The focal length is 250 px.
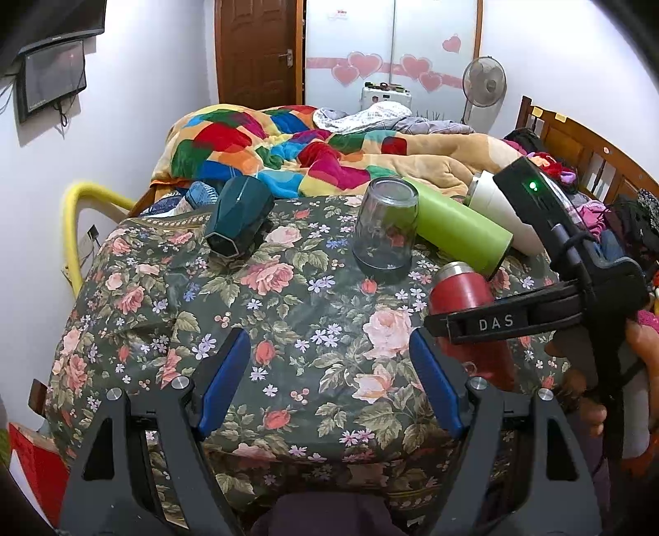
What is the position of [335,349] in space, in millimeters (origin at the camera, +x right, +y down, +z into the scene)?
(4, 75, 220)

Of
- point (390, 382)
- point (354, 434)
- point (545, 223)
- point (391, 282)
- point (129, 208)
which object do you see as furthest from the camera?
point (129, 208)

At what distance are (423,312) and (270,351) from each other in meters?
0.156

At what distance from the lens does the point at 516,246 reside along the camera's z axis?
0.292 m

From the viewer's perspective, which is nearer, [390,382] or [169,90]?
[390,382]

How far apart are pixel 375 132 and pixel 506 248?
2.316ft

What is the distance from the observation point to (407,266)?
0.289 metres

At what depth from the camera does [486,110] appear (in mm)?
1558

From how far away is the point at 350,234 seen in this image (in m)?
0.323

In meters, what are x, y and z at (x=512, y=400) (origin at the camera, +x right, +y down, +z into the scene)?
(0.064, 0.047, 0.062)

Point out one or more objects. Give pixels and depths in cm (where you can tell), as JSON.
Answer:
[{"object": "dark teal cup", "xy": [239, 223], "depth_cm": 27.0}, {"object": "fan", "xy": [484, 85], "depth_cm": 120.3}, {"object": "clear glass cup", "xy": [385, 227]}, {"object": "wooden headboard", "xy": [593, 153]}, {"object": "colourful quilt", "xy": [288, 144], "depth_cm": 78.0}, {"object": "green bottle", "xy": [457, 225], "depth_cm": 26.4}]

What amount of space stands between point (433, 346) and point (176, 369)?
22.4cm

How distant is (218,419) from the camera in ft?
0.234

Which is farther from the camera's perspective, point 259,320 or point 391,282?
point 391,282

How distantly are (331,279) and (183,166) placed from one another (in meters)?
0.628

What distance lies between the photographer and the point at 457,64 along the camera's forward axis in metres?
1.489

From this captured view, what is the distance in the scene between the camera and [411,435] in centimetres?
16.5

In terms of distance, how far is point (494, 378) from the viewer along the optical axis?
0.142 metres
